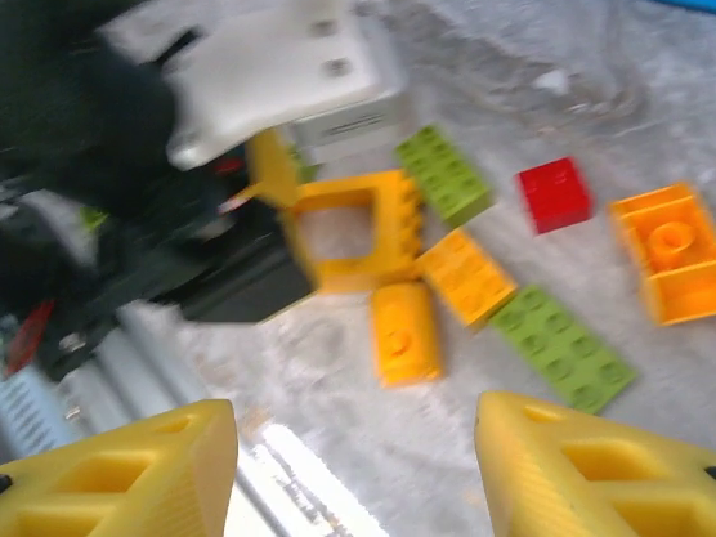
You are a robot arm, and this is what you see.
Measuring sideways from the red square, which edge of the frame, left or right, could a ruler reach only in the longest distance?
[a] right
[b] left
-> [b]
Would swinging the camera right bring the red square closer to the middle of the image?
[a] yes
[b] no
-> [a]
If this image is rotated 90 degrees counterclockwise, would the yellow lego at <460, 272> end up above or below the gripper?
[a] below
[b] above
-> [b]
